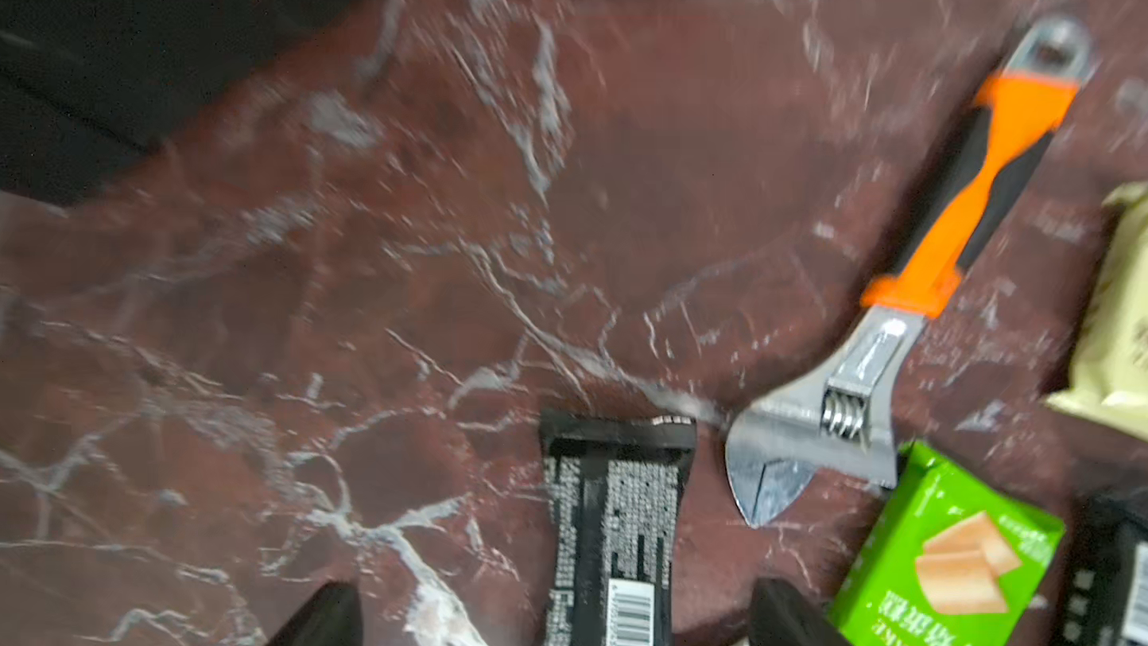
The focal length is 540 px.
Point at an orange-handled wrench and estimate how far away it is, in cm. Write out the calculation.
Position in the image: (949, 239)
Opposite edges: (761, 524), (1091, 76)
Size in the image = √((1091 − 761)² + (524 − 76)²) = 556 px
Physical size ≈ 20.1 cm
Distance from the camera = focal length × physical size / size in the image = 540 × 20.1 / 556 = 19.5 cm
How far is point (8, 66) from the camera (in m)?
0.156
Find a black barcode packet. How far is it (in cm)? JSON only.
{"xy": [603, 570], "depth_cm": 17.5}
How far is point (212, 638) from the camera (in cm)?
19.6
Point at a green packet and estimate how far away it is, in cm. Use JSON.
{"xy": [941, 593], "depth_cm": 17.0}
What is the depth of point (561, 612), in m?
0.172
